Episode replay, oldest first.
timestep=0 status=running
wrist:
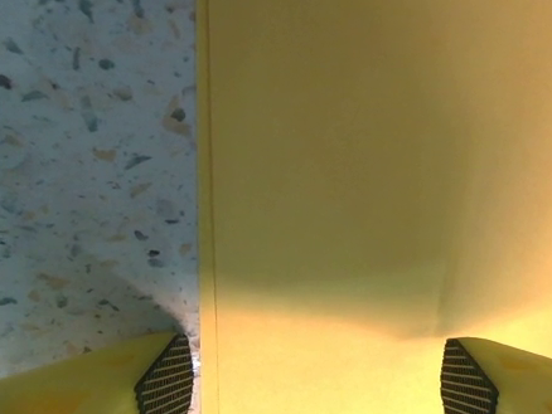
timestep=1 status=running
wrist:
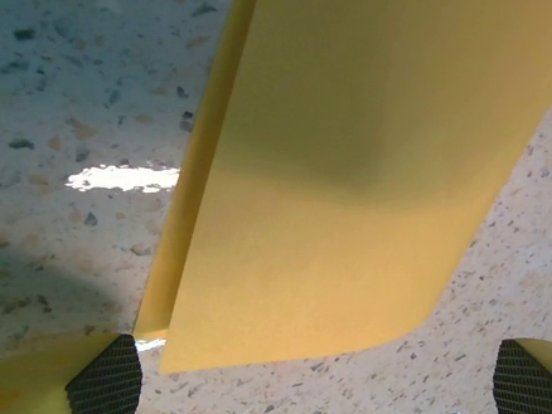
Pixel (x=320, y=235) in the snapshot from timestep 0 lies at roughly 3.5 inches from the camera.
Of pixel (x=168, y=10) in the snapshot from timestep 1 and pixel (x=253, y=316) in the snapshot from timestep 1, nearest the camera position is pixel (x=168, y=10) in the snapshot from timestep 1.
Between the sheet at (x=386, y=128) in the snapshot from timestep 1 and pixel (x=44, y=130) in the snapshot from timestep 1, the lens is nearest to pixel (x=44, y=130) in the snapshot from timestep 1.
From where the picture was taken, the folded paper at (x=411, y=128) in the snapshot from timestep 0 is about 3.2 inches away.
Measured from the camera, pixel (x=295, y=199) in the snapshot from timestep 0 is 3.3 inches away.
